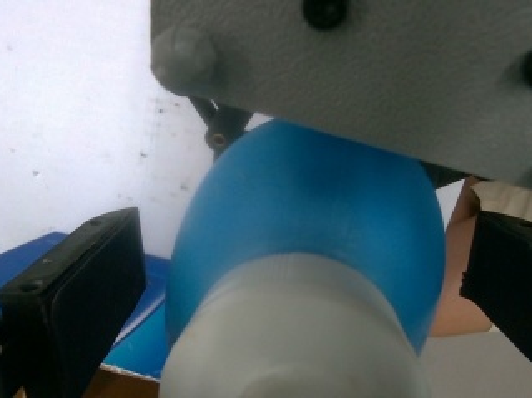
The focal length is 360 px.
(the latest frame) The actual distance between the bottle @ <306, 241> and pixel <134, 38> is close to 33 centimetres.
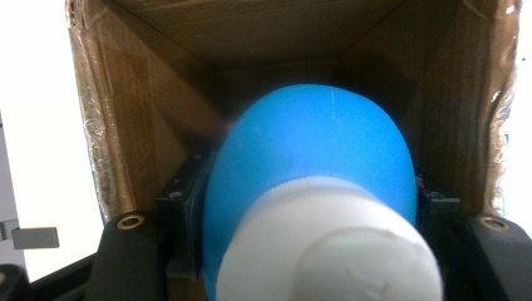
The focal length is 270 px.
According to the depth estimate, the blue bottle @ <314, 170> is 7 centimetres from the camera.
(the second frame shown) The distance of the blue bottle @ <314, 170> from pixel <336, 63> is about 16 centimetres.
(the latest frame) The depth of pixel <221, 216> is 8 centimetres.
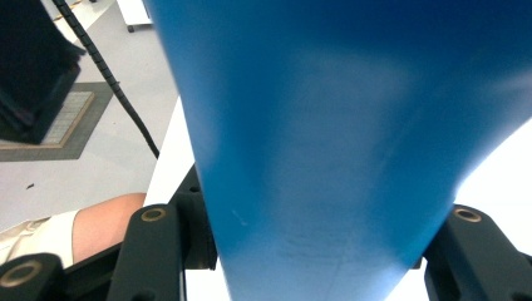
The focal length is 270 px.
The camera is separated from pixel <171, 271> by 6 centimetres.
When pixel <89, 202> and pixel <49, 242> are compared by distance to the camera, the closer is pixel <49, 242>.
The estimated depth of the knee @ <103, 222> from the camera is 35 centimetres.
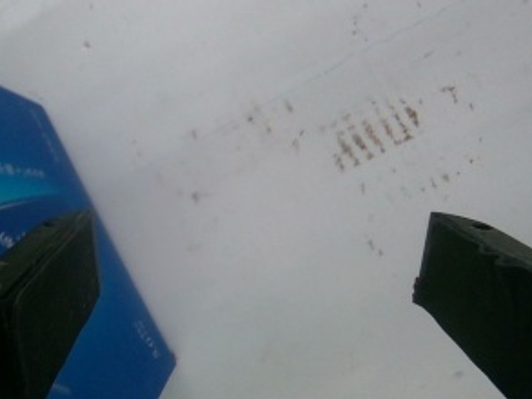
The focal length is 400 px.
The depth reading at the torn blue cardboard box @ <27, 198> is 22 centimetres.
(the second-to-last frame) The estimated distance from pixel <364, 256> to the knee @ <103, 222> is 38 centimetres.
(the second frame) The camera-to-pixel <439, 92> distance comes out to 8 centimetres.
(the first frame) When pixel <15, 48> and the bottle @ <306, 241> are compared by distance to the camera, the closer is the bottle @ <306, 241>.
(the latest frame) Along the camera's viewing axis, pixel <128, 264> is 32 centimetres out.
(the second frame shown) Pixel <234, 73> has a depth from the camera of 22 centimetres.
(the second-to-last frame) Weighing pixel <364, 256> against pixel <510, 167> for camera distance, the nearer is pixel <364, 256>.
